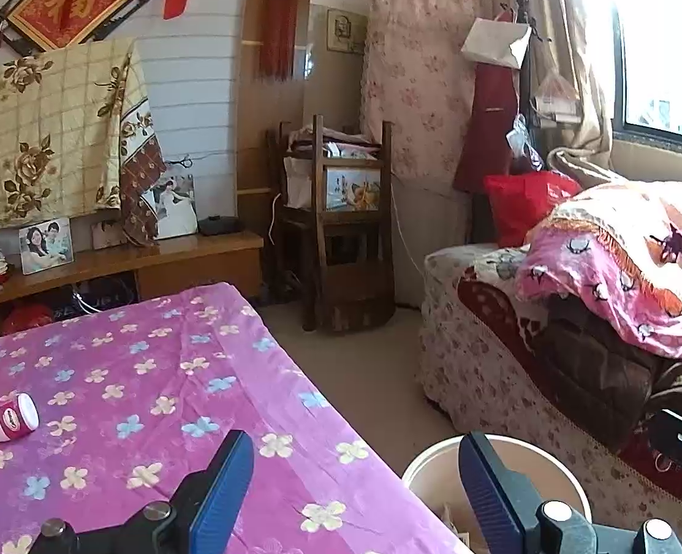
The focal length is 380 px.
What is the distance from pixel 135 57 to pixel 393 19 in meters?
1.148

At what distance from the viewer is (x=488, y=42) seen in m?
1.231

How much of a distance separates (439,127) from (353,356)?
1.100 meters

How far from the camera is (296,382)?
1.570ft

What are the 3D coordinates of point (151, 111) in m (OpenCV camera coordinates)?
(-0.844, -0.777, 1.429)

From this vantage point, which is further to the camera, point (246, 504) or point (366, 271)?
point (366, 271)

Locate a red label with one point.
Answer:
(7, 419)

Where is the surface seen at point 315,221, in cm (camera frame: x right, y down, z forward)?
(-9.8, -21.9, 146.7)

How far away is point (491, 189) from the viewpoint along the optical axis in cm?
108.6

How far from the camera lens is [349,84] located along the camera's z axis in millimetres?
1887

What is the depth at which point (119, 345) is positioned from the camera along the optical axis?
0.561 meters

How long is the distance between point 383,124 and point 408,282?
75.6 cm

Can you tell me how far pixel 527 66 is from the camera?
1318mm

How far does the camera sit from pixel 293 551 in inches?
9.29

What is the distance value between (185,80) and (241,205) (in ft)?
2.264

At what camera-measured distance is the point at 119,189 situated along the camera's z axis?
1.252m

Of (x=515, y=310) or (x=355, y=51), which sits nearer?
(x=515, y=310)

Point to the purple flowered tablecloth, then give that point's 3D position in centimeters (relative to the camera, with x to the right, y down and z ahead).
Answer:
(159, 410), at (-22.7, 15.6, 40.4)

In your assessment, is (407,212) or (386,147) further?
(407,212)
